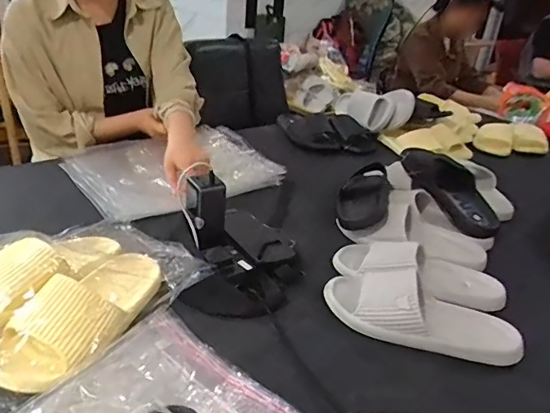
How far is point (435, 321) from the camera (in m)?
0.630
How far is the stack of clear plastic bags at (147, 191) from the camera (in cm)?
102.8
